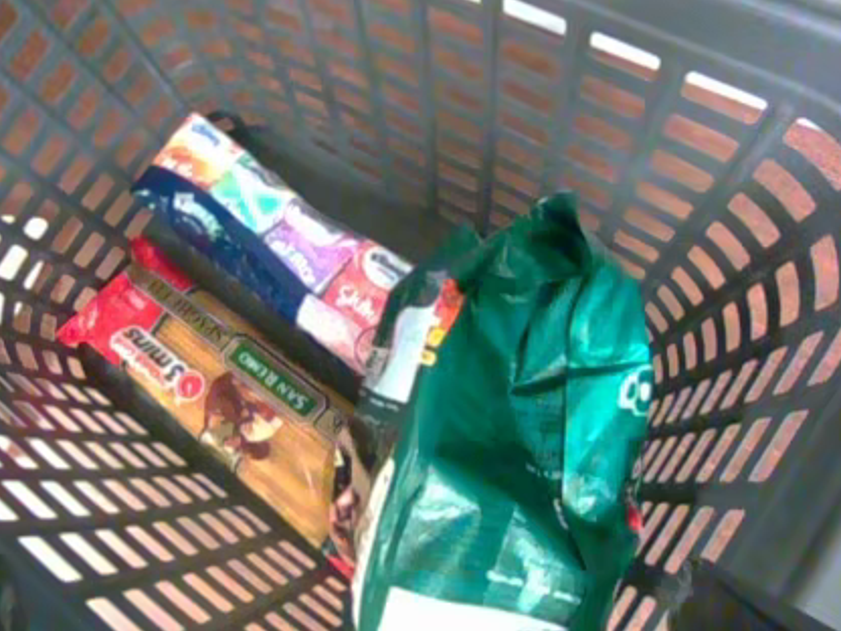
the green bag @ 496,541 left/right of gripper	right
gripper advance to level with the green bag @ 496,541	8.2 cm
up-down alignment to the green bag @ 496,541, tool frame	down 6.1 cm
